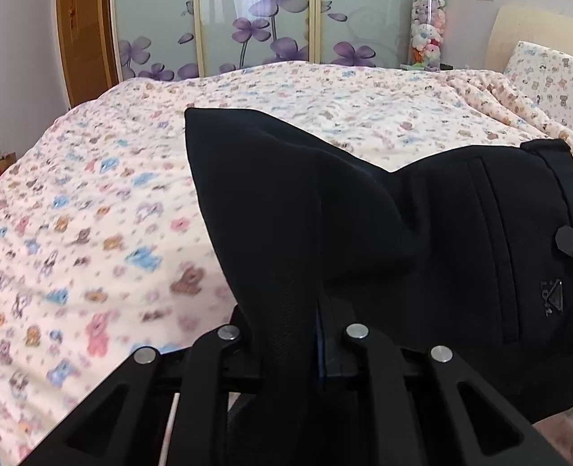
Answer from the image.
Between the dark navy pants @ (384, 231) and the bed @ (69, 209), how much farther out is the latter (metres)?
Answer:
Approximately 0.198 metres.
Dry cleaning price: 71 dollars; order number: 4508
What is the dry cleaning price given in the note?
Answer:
71 dollars
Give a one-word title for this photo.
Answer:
Laundry
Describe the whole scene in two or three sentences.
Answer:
A dark piece of clothing is held up or bunched in front of the camera, over a bed with a pale, flower-patterned cover. Dark gripper fingers with round metal fasteners reach in from the bottom edge. Behind the bed are panels decorated with purple flowers.
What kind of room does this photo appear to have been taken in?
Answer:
A bedroom
